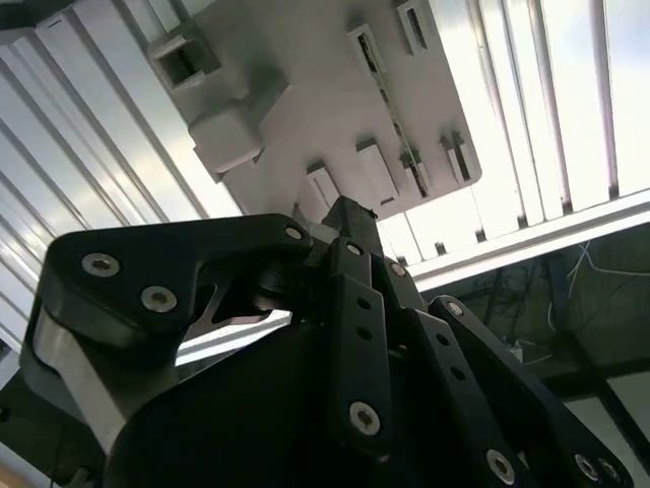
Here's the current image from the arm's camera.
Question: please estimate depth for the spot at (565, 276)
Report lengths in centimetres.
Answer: 135

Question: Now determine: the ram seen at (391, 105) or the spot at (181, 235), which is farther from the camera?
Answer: ram seen at (391, 105)

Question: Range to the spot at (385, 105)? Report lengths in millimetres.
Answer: 319

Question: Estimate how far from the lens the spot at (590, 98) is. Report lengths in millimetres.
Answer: 317

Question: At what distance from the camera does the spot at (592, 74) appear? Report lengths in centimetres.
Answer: 31

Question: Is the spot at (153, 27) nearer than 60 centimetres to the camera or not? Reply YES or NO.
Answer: YES

